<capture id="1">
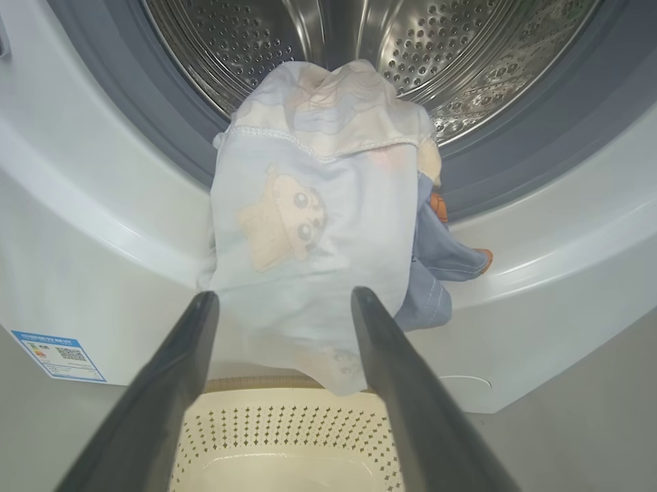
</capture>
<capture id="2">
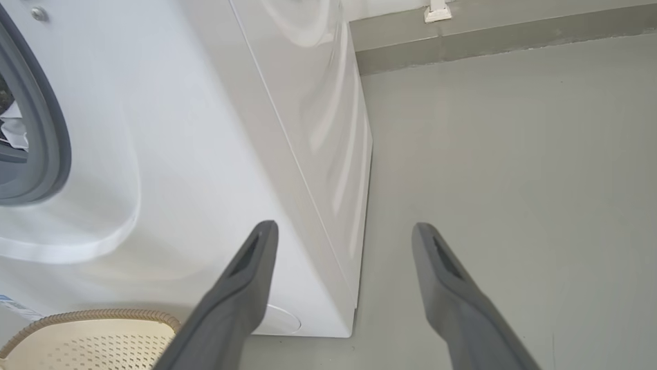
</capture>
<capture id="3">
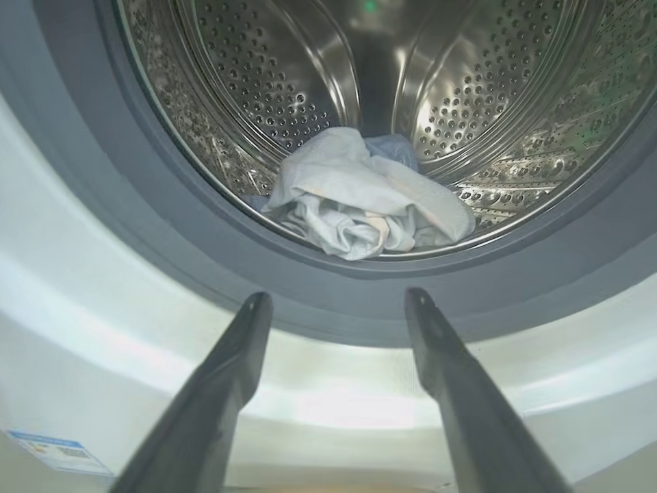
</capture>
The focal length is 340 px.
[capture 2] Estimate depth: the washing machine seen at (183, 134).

Measured from the camera, the washing machine seen at (183, 134) is 19.1 cm away.

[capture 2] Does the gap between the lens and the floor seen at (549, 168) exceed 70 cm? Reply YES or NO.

NO

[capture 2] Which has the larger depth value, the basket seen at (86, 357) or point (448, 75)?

In terms of distance to the camera, between the basket seen at (86, 357) and point (448, 75) the larger belongs to point (448, 75).

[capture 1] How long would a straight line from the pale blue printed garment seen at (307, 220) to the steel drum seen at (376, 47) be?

The distance separating the pale blue printed garment seen at (307, 220) and the steel drum seen at (376, 47) is roughly 37.6 cm.

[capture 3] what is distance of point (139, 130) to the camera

The distance from the camera to point (139, 130) is 16.7 cm.

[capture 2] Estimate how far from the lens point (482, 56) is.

Seen from the camera, point (482, 56) lies at a depth of 68.8 cm.

